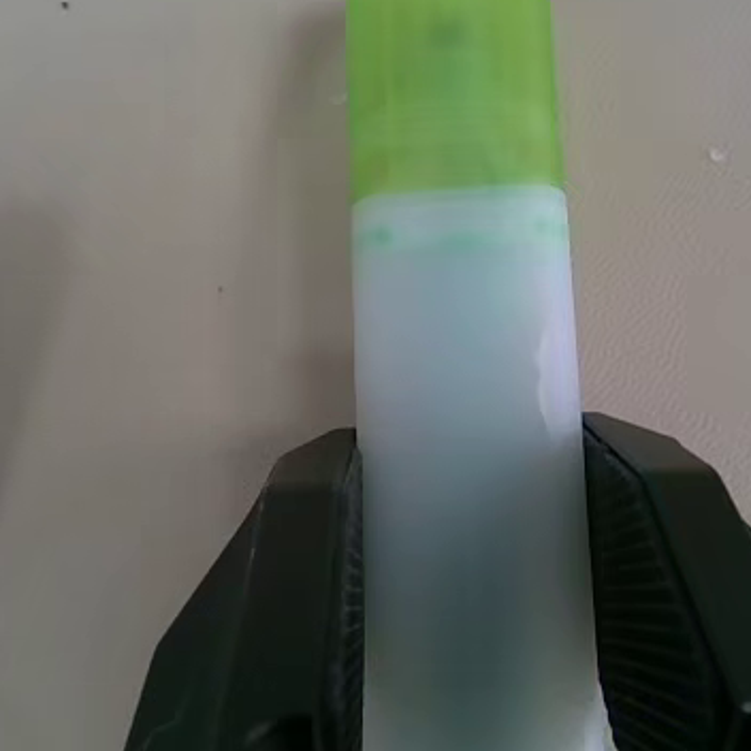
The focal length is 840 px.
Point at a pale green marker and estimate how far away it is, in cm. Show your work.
Location: (483, 730)
Edge pixels: (360, 421), (579, 408)
Apparent span = √((579 - 360)² + (421 - 408)²) = 219 px
Actual span ≈ 2.3 cm
Depth = focal length · actual span / apparent span = 840 · 2.3 / 219 = 8.8 cm
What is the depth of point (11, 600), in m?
0.109
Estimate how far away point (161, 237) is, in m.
0.118
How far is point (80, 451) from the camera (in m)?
0.113
